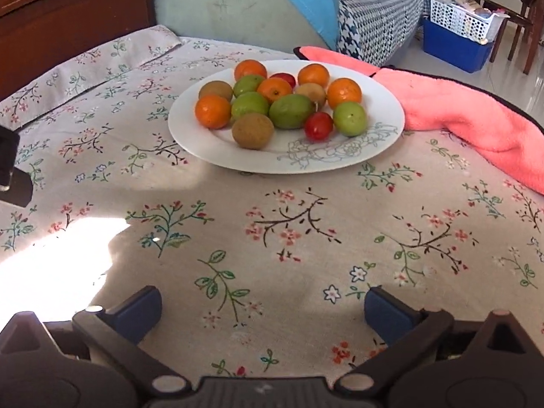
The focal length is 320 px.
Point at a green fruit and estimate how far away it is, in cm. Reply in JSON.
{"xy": [289, 111], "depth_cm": 23.5}
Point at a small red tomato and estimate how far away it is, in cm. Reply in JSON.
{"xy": [320, 123], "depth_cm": 22.6}
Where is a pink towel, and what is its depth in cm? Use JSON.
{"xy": [496, 127], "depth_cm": 22.6}
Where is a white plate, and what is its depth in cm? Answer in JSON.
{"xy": [289, 152], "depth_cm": 22.7}
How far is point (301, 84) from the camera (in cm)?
28.7
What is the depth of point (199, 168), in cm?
22.6
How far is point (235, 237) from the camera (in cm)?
18.2
